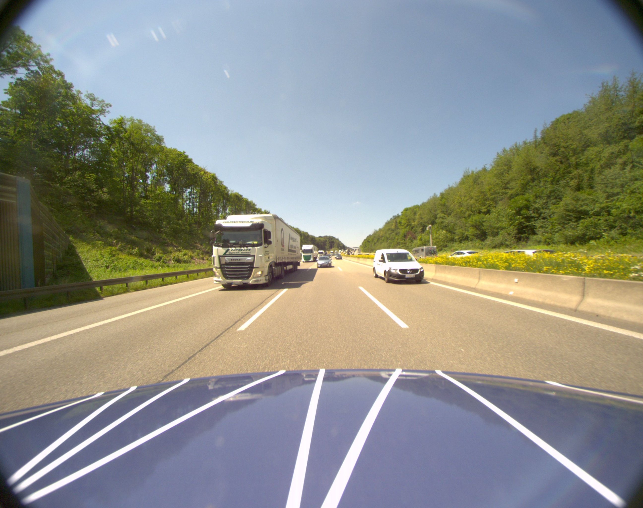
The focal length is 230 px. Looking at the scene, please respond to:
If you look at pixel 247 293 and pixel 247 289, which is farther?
pixel 247 289

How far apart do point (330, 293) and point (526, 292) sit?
6.45 meters

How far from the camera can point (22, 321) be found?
6.62 m

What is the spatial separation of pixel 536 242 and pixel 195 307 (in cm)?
4562

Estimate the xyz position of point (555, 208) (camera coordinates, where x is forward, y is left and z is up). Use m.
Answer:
(31.88, -32.89, 6.73)

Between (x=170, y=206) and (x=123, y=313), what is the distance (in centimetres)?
5488

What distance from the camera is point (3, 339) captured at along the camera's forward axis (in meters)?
5.12

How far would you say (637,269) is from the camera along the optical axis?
5.06m

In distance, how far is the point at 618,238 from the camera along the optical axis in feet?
75.0

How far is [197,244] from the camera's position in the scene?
51.1 m

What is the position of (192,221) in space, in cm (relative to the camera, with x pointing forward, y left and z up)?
(6784, 3902, 1047)

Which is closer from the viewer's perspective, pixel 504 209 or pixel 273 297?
pixel 273 297

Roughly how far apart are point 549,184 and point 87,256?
2612 inches

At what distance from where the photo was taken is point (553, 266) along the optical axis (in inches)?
284

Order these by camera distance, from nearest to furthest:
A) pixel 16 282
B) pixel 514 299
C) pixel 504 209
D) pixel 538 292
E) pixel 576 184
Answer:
pixel 538 292, pixel 514 299, pixel 16 282, pixel 576 184, pixel 504 209

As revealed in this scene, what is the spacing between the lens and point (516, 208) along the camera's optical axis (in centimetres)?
3881

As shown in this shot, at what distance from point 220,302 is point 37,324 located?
4.69 meters

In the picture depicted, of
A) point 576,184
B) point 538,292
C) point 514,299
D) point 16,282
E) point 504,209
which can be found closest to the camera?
point 538,292

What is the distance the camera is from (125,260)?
79.1 ft

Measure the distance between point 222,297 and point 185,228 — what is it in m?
47.7

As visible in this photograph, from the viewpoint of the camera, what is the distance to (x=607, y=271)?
17.6 ft

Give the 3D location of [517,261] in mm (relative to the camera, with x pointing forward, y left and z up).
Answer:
(7997, -6898, -165)

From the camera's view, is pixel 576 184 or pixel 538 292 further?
pixel 576 184
